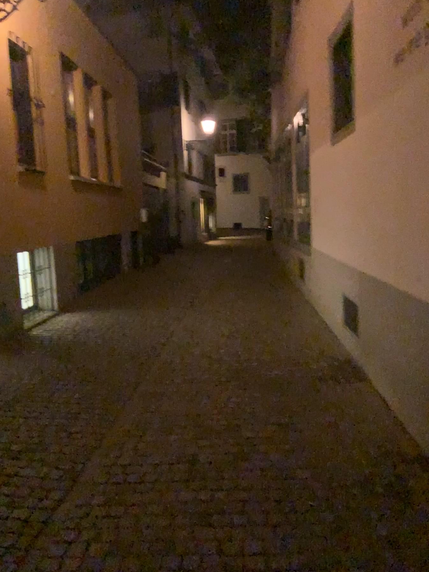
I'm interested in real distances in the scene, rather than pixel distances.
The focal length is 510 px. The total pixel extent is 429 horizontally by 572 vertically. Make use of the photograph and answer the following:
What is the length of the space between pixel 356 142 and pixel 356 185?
1.27 ft

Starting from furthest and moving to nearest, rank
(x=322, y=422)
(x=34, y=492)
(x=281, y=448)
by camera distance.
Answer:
(x=322, y=422) > (x=281, y=448) > (x=34, y=492)

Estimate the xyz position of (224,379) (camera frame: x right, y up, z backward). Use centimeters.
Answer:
(9, -85, -463)

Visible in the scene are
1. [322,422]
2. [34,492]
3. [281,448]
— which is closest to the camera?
[34,492]

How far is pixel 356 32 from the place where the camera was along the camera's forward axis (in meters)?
4.28

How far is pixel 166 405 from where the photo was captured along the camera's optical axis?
4.09 m

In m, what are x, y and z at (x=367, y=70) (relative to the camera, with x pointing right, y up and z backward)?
(1.21, 1.70, -3.95)

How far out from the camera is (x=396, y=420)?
11.5ft

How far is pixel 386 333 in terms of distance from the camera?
3.90 meters

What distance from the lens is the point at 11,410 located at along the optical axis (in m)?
4.04

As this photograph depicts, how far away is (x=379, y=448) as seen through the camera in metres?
3.12

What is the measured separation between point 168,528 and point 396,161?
2658 millimetres

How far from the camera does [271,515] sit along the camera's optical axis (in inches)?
100

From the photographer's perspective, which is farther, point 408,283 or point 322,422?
point 322,422

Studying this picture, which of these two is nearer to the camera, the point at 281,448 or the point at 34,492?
the point at 34,492

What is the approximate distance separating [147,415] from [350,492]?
174 cm

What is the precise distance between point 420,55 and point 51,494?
324cm

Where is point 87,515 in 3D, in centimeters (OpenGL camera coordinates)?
(-66, -119, -266)

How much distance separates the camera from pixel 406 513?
8.08 feet

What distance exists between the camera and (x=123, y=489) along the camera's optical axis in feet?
9.48

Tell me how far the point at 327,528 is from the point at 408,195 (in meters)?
2.00

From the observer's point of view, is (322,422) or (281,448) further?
(322,422)

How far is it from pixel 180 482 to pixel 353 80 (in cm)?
355
